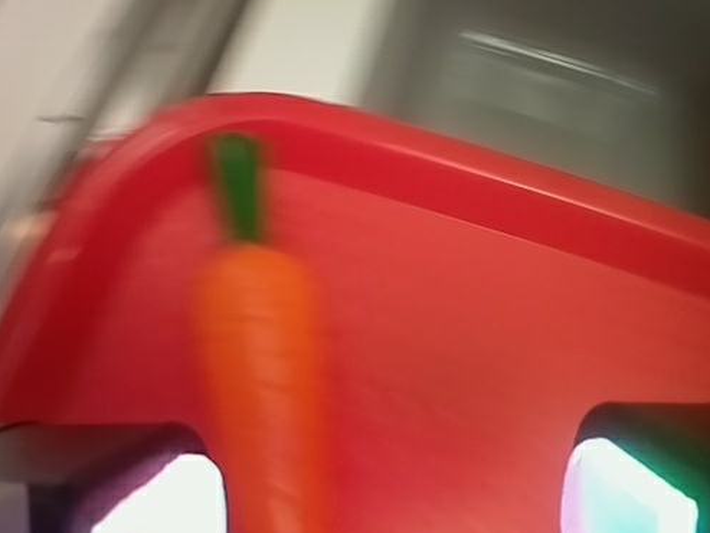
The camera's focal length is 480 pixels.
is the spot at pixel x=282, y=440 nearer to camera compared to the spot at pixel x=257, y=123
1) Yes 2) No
1
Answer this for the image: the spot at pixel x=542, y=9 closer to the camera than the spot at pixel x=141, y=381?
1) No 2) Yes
1
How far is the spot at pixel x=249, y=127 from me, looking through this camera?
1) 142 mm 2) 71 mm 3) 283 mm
1
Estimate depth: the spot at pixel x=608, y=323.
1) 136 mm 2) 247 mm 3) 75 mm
1
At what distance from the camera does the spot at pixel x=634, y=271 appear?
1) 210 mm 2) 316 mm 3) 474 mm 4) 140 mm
4
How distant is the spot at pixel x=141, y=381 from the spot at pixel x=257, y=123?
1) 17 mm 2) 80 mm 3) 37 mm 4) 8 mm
2
